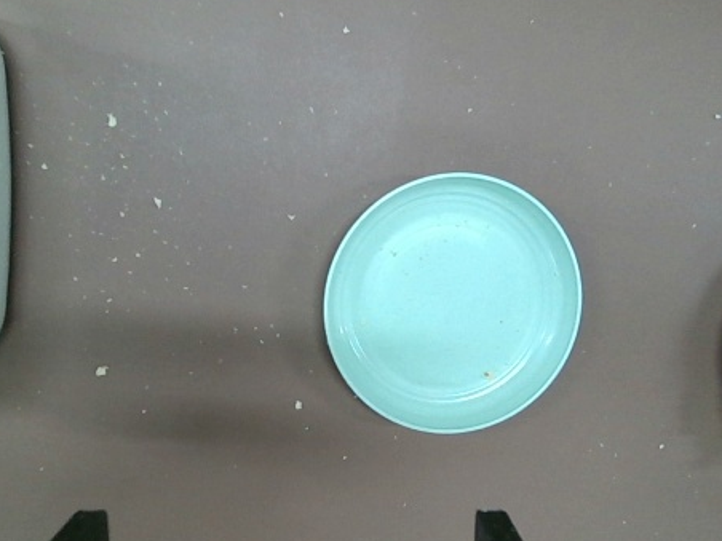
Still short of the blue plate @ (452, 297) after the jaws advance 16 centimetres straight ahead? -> Yes
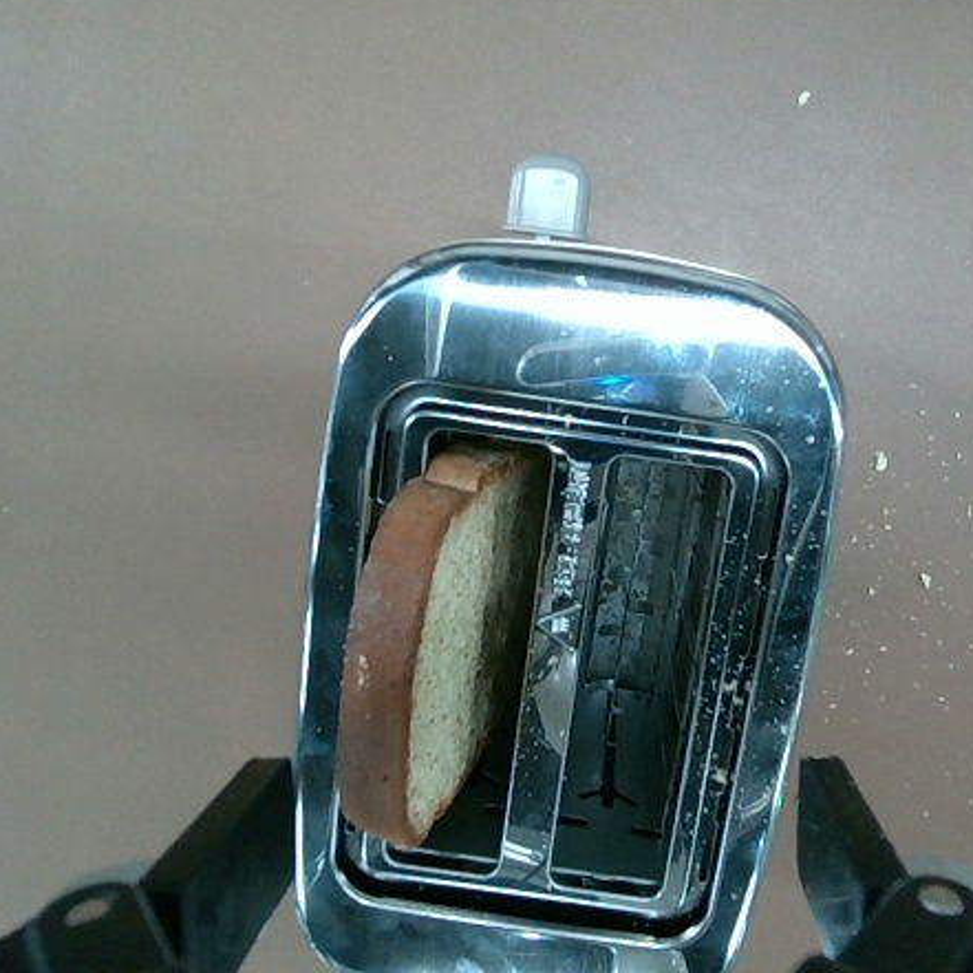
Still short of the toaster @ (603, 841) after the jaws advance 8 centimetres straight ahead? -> Yes
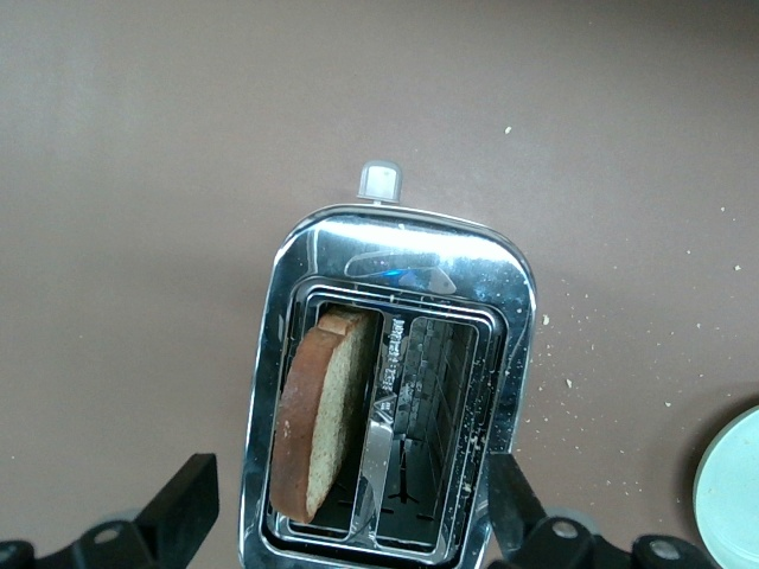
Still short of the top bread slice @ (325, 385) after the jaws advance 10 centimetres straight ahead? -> No
